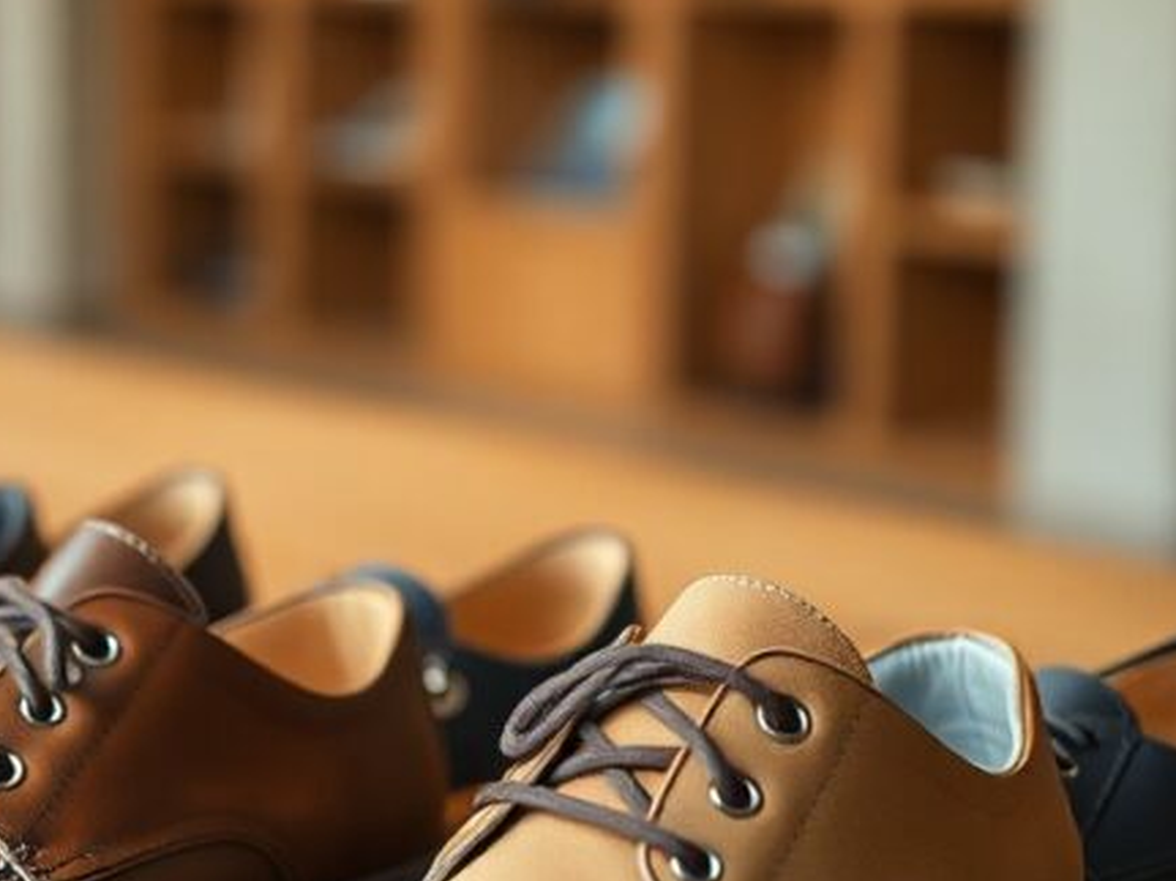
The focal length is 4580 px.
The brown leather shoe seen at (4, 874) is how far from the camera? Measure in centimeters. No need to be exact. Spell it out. One hundred one centimetres
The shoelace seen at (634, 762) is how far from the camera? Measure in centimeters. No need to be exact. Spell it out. Ninety-seven centimetres
